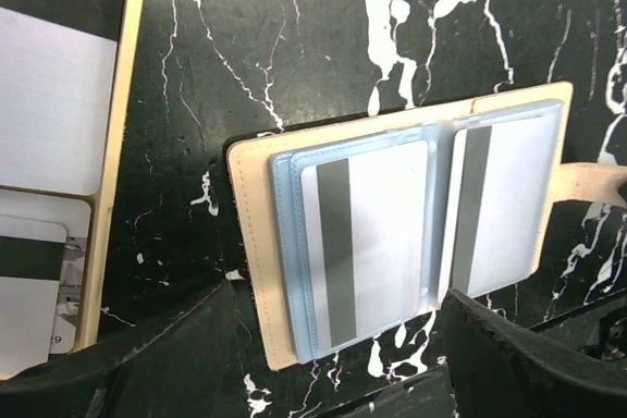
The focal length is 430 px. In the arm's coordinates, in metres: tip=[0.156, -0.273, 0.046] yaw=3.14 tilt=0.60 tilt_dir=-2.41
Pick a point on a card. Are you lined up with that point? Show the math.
Card: at (33, 245)
Going straight down, the gripper lands at: (308, 266)
Gap right in the image ≈ -0.084 m
Gap up in the image ≈ 0.031 m
Image right, in the arm's axes = (cos(yaw), sin(yaw)) = (cos(3.14), sin(3.14)) = (-1.000, 0.002)
Image up, in the arm's axes = (-sin(yaw), cos(yaw)) = (-0.002, -1.000)
Move = gap right × image right + gap up × image up = -0.084 × (-1.000, 0.002) + 0.031 × (-0.002, -1.000) = (0.084, -0.031) m
Target = tip + move = (0.156, -0.273) + (0.084, -0.031) = (0.240, -0.304) m
Distance to move = √(0.084² + (-0.031)²) = 0.090 m
Lined up (within 0.02 m)? 0.090 ≥ 0.02, so no
